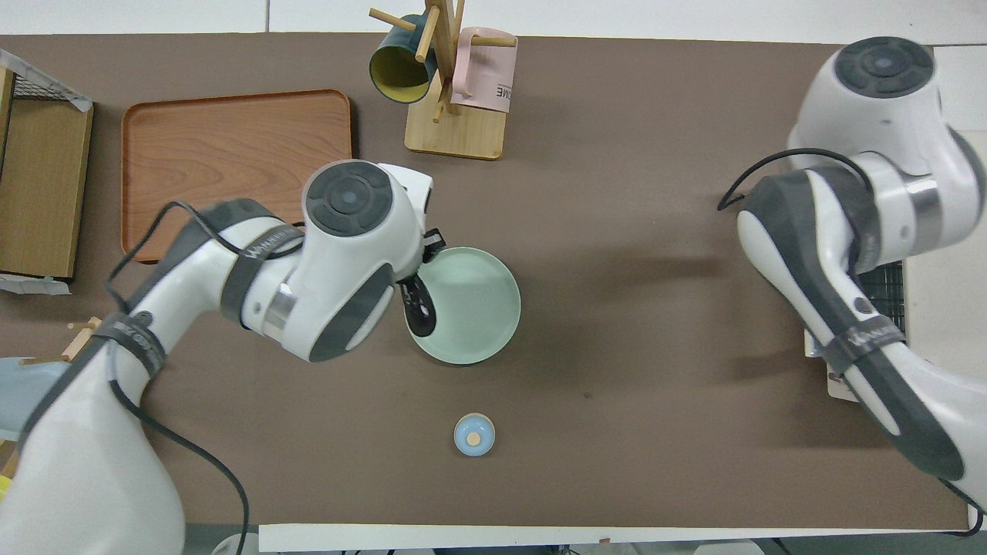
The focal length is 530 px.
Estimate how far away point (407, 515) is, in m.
0.82
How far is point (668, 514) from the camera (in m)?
0.82
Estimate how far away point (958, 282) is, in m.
0.66
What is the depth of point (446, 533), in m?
0.82
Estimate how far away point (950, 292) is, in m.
0.65
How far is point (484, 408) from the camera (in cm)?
83.4
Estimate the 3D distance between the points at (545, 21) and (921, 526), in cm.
100.9
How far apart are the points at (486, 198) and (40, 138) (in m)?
0.73
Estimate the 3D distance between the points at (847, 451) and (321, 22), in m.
1.11
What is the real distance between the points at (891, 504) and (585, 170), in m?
0.71
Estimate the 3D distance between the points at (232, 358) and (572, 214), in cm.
59.4
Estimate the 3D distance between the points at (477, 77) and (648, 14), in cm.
39.9
